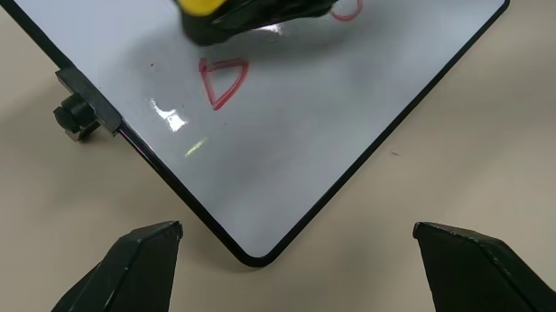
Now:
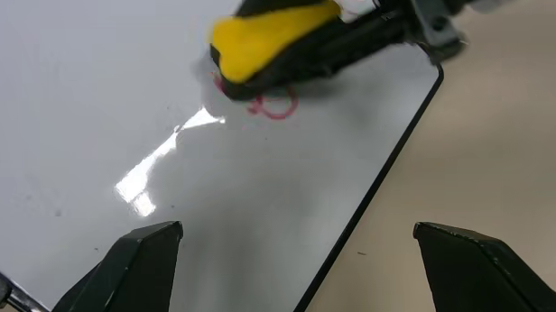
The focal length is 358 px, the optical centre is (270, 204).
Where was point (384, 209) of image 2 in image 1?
[422, 121]
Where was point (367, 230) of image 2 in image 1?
[404, 137]
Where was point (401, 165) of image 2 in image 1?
[446, 85]
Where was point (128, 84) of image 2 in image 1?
out of view
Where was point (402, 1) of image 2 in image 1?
out of view
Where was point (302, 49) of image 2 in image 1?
out of view
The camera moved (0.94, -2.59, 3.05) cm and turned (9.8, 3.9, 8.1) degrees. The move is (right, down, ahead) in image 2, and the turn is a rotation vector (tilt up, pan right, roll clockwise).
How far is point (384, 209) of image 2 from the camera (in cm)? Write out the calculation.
Same point in image 1: (422, 121)
Lens distortion: small
Without the rotation = (422, 121) rotated by (-9.8, -3.9, -8.1) degrees = (382, 167)
Parallax in y = 167 − 209 = -42 px
Pixels from centre = 167 − 204 = -37 px
Depth = (focal length × move down − pixels from centre × move ahead) ÷ parallax = (358 × (-2.59) − (-37) × 3.05) ÷ (-42) = (-927.22 − (-112.85)) ÷ (-42) = -814.37 ÷ (-42) = 19.4 cm
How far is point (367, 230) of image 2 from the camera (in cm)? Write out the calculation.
Same point in image 1: (404, 137)
Lens distortion: small
Without the rotation = (404, 137) rotated by (-9.8, -3.9, -8.1) degrees = (368, 184)
Parallax in y = 184 − 230 = -46 px
Pixels from centre = 184 − 204 = -20 px
Depth = (focal length × move down − pixels from centre × move ahead) ÷ parallax = (358 × (-2.59) − (-20) × 3.05) ÷ (-46) = (-927.22 − (-61)) ÷ (-46) = -866.22 ÷ (-46) = 18.8 cm
